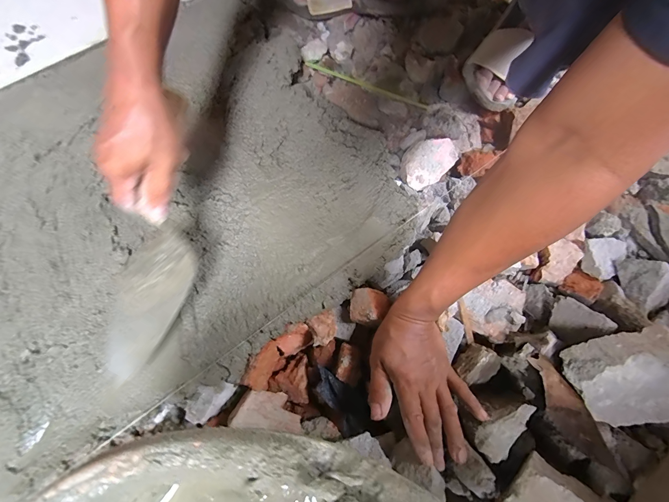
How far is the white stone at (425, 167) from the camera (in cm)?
46.7
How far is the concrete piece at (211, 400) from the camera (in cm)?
35.3
